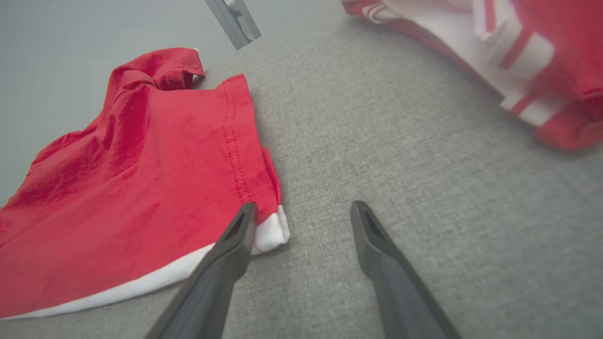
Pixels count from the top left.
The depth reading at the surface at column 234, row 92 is 171 mm.
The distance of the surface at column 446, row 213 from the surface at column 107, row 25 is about 724 mm.
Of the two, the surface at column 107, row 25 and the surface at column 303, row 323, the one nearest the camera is the surface at column 303, row 323.
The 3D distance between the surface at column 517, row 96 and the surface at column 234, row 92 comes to 161 mm.
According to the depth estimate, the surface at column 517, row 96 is 80 mm from the camera.
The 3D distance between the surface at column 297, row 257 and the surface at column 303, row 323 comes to 26 mm.
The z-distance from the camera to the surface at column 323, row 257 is 100 mm.
